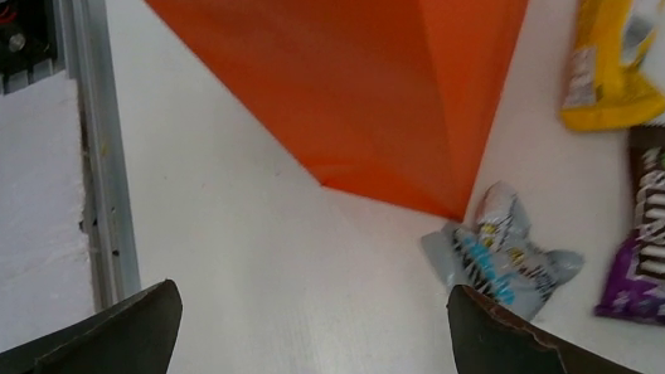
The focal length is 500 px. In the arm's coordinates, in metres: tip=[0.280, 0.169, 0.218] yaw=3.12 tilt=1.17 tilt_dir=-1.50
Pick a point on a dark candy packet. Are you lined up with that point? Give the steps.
Dark candy packet: at (663, 278)
Where the gripper would land, going straight down: (391, 341)
Offset right in the image ≈ 0.163 m
Offset up in the image ≈ 0.032 m
Image right, in the arm's axes = (cos(yaw), sin(yaw)) = (cos(3.12), sin(3.12)) = (-1.000, 0.022)
Image up, in the arm's axes = (-sin(yaw), cos(yaw)) = (-0.022, -1.000)
Move = offset right × image right + offset up × image up = 0.163 × (-1.000, 0.022) + 0.032 × (-0.022, -1.000) = (-0.164, -0.028) m
New position = tip + move = (0.280, 0.169) + (-0.164, -0.028) = (0.116, 0.141) m
Distance to move = √((-0.164)² + (-0.028)²) = 0.166 m
Lined up (within 0.02 m)? 0.166 ≥ 0.02, so no
